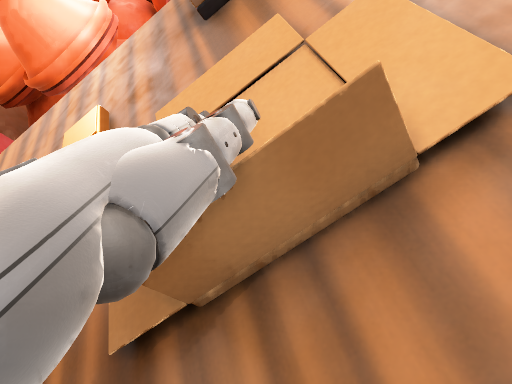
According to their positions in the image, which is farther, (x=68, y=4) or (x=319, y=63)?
(x=68, y=4)

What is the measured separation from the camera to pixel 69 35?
48.69 inches

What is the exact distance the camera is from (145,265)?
0.281ft

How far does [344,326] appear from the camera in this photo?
157 millimetres

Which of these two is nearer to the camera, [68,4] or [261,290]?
[261,290]

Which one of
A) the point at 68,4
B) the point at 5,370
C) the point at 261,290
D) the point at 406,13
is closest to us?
the point at 5,370

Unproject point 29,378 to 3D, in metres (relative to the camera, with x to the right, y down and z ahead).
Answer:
(-0.038, 0.031, 0.060)

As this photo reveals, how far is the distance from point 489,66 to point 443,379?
0.452 ft

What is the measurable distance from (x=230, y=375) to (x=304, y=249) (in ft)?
0.232

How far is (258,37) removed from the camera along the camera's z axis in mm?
300

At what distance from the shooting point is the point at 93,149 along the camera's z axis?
96 millimetres

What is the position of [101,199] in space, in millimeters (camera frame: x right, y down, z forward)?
(-35, 2, 83)

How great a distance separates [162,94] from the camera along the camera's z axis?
0.375 meters

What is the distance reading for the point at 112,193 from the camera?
8.6 centimetres

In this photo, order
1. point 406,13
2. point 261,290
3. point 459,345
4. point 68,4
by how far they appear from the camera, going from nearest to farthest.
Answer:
point 459,345
point 261,290
point 406,13
point 68,4

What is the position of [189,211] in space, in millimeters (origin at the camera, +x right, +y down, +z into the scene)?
(-19, 5, 101)

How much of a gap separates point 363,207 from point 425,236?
0.033 meters

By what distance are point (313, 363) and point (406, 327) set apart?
4.2 centimetres

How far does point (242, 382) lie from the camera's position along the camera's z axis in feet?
0.555

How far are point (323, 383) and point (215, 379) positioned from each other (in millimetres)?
57

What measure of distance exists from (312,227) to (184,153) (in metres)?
0.093

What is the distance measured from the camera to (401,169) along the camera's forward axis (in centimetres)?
17.1
